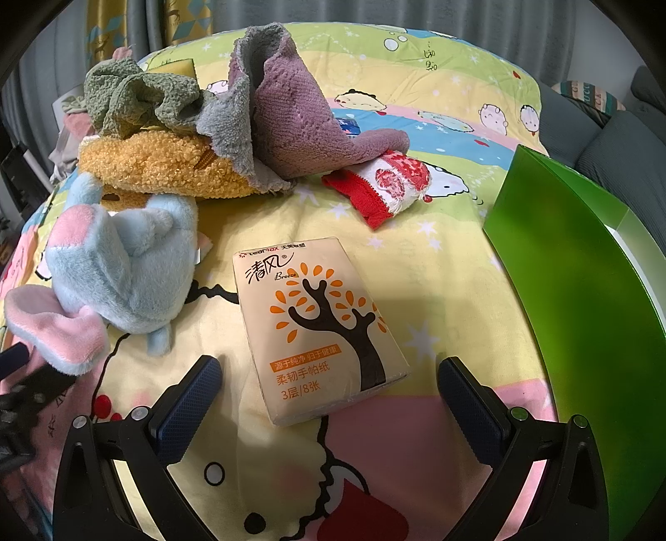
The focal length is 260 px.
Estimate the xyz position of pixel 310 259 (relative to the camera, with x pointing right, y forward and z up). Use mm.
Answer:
(-9, 108, 11)

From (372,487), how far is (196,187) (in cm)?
15.2

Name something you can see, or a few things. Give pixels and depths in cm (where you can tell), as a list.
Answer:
- orange tissue pack [321,329]: 8.8 cm
- green cloth [137,96]
- purple-grey cloth [283,121]: 11.0 cm
- green box [583,291]

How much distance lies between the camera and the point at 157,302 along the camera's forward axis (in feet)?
0.315

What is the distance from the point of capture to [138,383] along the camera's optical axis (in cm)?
9.5

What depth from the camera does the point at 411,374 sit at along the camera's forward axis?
10.5 centimetres

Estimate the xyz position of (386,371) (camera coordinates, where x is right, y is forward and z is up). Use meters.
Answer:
(0.019, 0.084, -0.030)

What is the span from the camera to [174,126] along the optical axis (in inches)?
3.14

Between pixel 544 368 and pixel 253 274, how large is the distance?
0.156 metres

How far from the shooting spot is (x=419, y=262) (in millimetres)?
146

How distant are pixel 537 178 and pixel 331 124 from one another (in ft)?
0.385

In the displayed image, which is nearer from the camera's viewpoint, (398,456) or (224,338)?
(398,456)

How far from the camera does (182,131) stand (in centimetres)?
8.6

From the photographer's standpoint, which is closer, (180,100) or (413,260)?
(180,100)

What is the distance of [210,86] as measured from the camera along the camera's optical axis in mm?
359

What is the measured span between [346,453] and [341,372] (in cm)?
3.5

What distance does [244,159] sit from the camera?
0.098 m

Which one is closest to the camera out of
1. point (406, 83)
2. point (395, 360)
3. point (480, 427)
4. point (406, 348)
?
point (480, 427)
